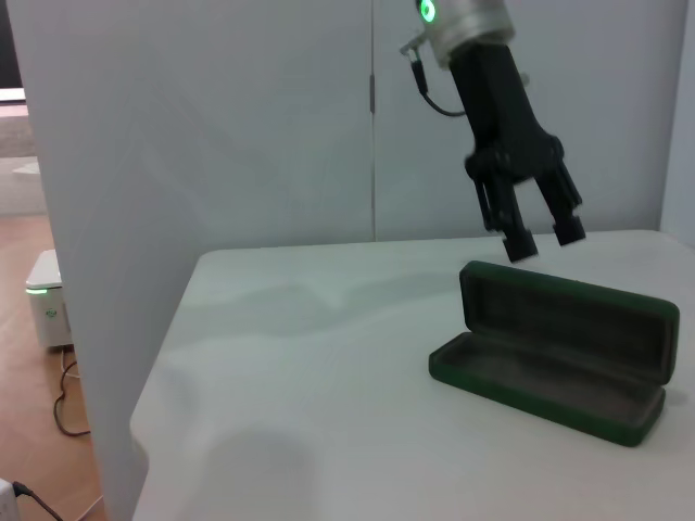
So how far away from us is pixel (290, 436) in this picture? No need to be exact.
45 cm

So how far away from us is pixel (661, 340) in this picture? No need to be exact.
47 cm

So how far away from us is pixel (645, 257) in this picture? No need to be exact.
79 cm

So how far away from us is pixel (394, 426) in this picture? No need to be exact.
46 cm

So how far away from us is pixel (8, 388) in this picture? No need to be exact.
200 cm

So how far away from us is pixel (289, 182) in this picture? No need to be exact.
81 cm

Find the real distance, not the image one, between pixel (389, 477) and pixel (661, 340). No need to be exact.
22 cm

